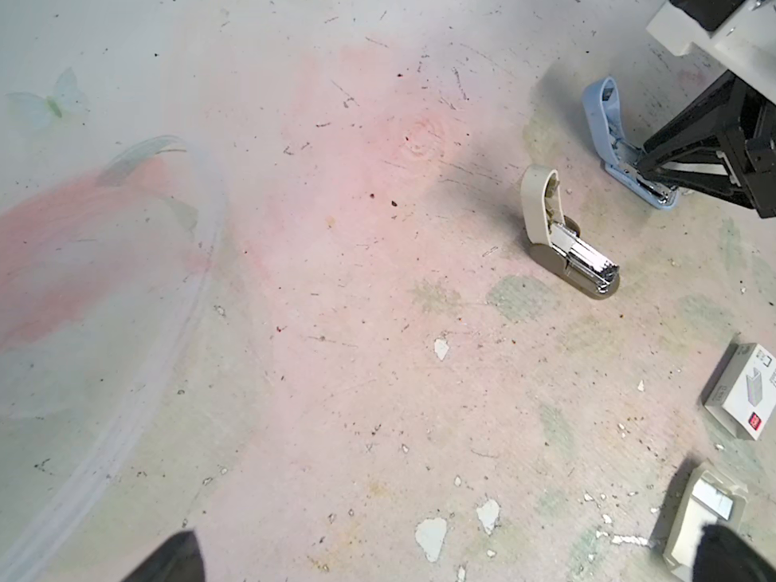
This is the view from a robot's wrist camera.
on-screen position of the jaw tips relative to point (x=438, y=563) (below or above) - Above.
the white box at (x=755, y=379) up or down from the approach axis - Down.
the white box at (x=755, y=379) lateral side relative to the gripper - Right.
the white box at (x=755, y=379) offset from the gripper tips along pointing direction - 0.217 meters.
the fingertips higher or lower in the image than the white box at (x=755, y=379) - Lower.
